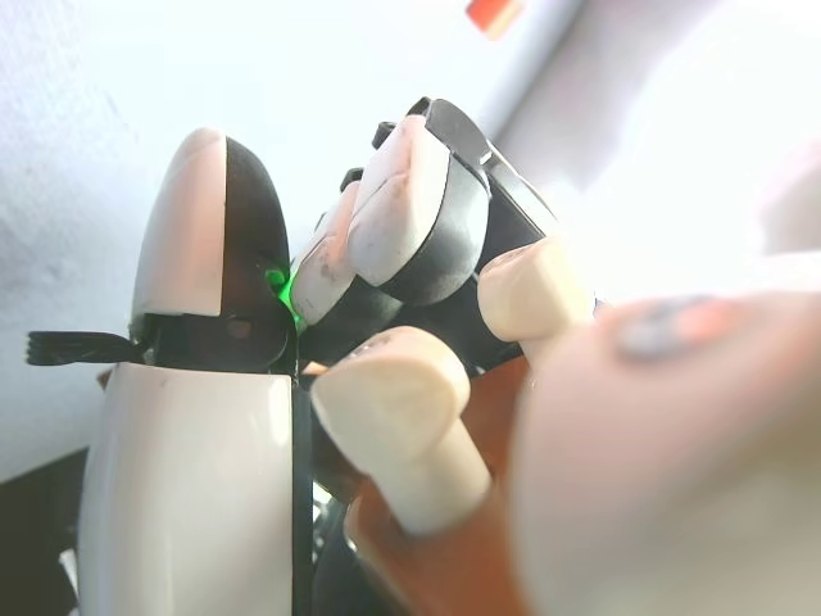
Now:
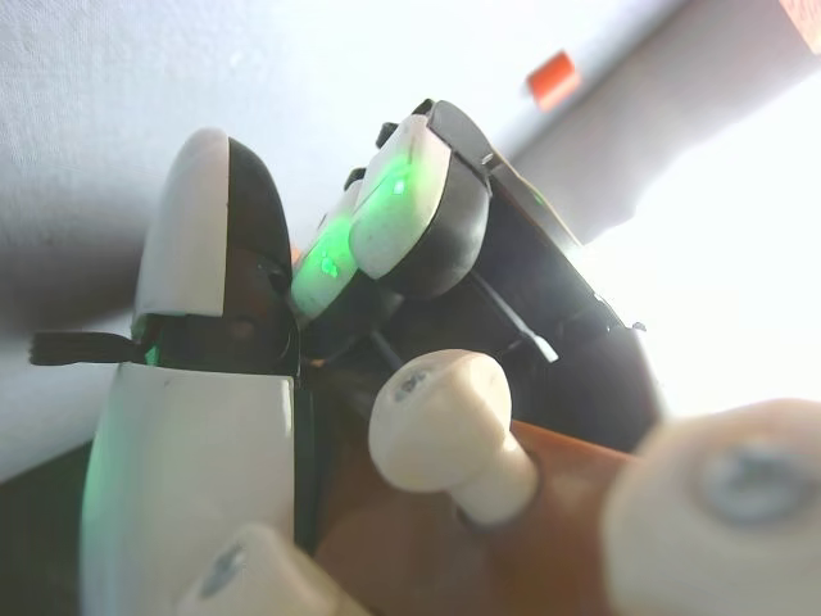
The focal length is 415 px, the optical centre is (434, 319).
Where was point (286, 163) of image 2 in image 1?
[223, 104]
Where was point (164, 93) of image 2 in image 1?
[67, 22]
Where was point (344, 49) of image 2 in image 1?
out of view
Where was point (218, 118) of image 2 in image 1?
[129, 50]
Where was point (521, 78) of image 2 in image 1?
[461, 9]
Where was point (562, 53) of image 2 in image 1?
out of view
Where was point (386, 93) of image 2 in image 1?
[295, 24]
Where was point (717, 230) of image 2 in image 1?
[731, 150]
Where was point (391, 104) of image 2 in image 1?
[309, 38]
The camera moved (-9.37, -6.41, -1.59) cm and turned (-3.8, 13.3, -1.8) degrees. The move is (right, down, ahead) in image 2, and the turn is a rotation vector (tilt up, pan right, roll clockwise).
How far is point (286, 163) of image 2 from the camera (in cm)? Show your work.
Same point in image 1: (223, 104)
Lens distortion: small
Without the rotation = (223, 104) rotated by (3.8, -13.3, 1.8) degrees = (79, 17)
Shift in x = 79 - 286 = -207 px
Pixels from centre = 79 - 434 = -355 px
Depth = (focal length * move right - pixels from centre * move ahead) / shift = (415 * (-9.37) - (-355) * (-1.59)) / (-207) = (-3888.55 - 564.45) / (-207) = -4453 / (-207) = 21.5 cm
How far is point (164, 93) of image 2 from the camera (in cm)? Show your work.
Same point in image 1: (67, 22)
Lens distortion: too large to triangulate
Estimated depth ≈ 13.5 cm
